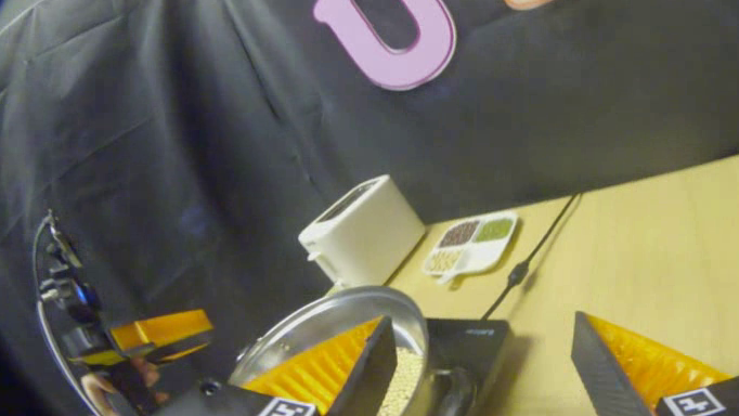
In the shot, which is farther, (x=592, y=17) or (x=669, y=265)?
(x=592, y=17)

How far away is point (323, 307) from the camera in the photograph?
0.405 meters

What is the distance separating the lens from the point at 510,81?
1.535 ft

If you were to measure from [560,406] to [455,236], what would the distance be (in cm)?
40.6

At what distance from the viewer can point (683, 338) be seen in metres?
0.190

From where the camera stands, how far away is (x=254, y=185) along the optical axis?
2.850 ft

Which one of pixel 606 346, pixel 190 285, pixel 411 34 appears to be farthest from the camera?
pixel 190 285

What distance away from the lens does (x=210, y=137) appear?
32.36 inches

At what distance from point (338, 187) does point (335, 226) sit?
0.340 metres

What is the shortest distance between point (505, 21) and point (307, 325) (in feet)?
1.773

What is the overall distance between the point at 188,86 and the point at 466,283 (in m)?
0.848

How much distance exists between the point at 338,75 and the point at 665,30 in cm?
61.2

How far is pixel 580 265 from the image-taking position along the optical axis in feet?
1.206

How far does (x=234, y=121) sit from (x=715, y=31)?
1.003 metres

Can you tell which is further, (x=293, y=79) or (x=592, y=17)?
(x=293, y=79)

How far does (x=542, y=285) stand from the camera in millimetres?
388

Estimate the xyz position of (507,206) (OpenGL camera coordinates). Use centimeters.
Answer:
(26.2, 0.2, -62.6)

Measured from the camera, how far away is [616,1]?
0.286 metres

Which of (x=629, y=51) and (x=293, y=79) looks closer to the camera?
(x=629, y=51)

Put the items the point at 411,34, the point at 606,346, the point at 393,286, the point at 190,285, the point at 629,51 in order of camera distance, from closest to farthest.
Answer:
the point at 606,346, the point at 629,51, the point at 411,34, the point at 393,286, the point at 190,285

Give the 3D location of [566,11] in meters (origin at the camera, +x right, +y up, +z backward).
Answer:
(0.244, 0.304, -0.342)

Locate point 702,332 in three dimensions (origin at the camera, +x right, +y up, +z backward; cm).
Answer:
(26.8, -13.5, -17.7)

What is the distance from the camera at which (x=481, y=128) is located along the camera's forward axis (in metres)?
0.556
